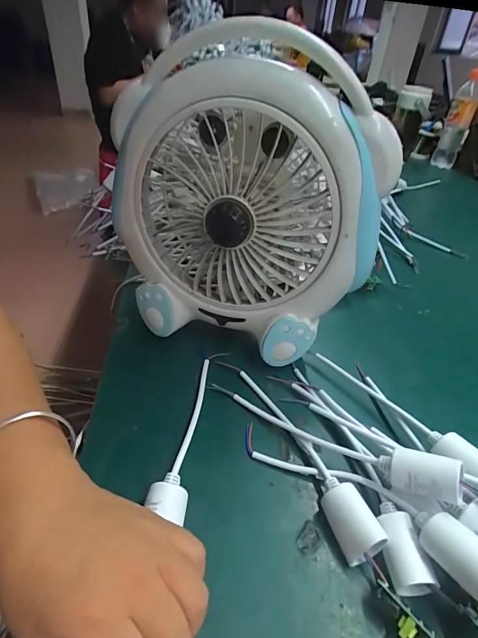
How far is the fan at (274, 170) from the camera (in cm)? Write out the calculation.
Endpoints: (266, 17), (266, 364)
True size: about 33.3 cm
Size in the image = 364 - 17 = 347 px
Focal length: about 370 px
Distance = focal length * true size / size in the image = 370 * 33.3 / 347 = 35.5 cm
